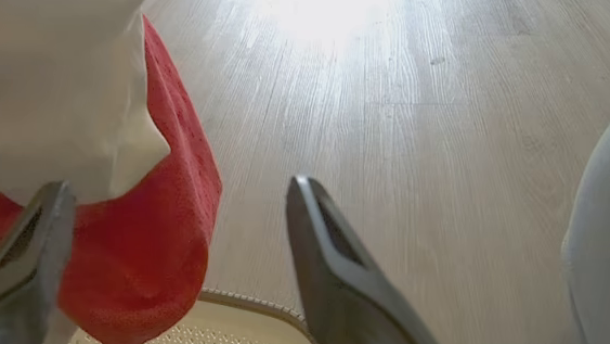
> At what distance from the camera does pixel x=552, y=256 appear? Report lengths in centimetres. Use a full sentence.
Judging by eye, pixel x=552, y=256 is 75.6 centimeters from the camera.
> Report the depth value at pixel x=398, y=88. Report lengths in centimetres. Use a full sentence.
The range from the camera to pixel x=398, y=88 is 107.8 centimeters.
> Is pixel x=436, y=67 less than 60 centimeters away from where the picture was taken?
nope
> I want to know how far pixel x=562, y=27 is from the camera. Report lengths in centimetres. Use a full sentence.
The depth of pixel x=562, y=27 is 123.0 centimeters.
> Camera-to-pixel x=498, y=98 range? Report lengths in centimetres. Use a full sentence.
From the lens, pixel x=498, y=98 is about 103.5 centimeters away.
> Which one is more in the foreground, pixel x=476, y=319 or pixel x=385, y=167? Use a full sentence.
Between pixel x=385, y=167 and pixel x=476, y=319, the nearer to the camera turns out to be pixel x=476, y=319.
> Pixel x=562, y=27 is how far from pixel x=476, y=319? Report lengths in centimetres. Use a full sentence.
Pixel x=476, y=319 and pixel x=562, y=27 are 79.7 centimeters apart.
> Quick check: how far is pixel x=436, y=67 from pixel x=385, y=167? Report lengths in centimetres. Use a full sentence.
Going straight from pixel x=436, y=67 to pixel x=385, y=167 covers 33.6 centimeters.
